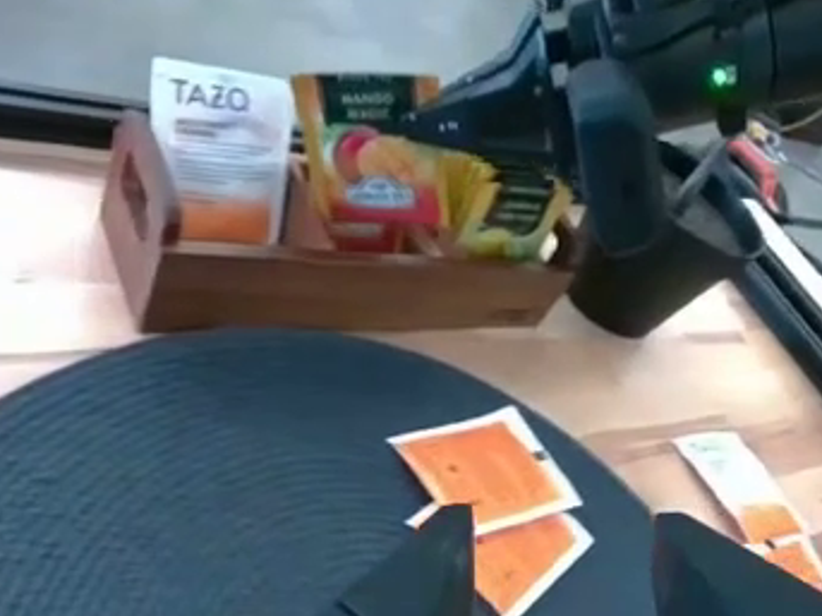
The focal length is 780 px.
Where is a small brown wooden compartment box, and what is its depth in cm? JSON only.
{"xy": [200, 284], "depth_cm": 34.4}
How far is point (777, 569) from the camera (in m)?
0.09
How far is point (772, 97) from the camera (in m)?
0.32
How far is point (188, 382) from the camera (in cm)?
33.3
